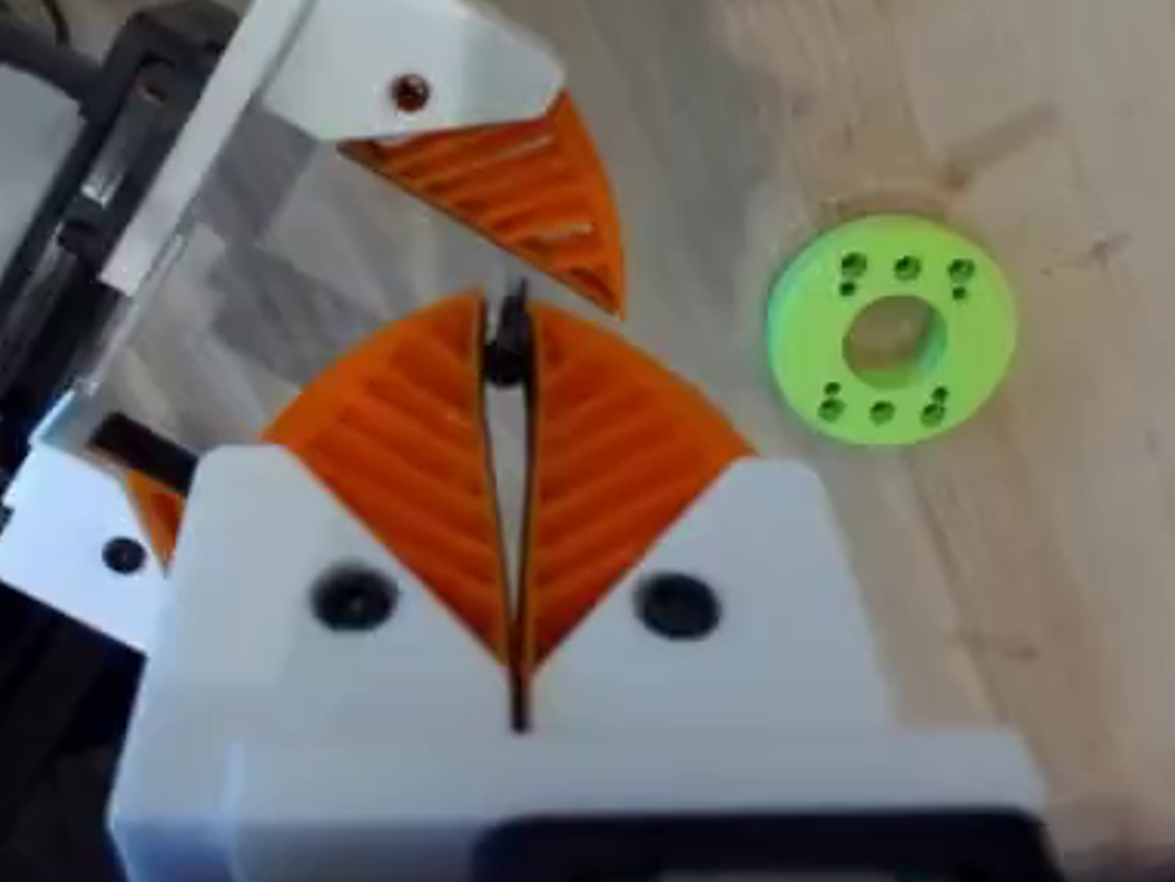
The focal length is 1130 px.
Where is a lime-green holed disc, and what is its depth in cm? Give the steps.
Location: (880, 257)
Edges: (769, 331), (1016, 331)
Span in the image = 1016 − 769 = 247 px
Real span ≈ 9.0 cm
Depth = focal length × real span / span in the image = 1130 × 9.0 / 247 = 41.2 cm
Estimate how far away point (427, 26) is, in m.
0.227
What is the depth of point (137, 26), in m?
0.220
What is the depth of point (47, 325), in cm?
24.2
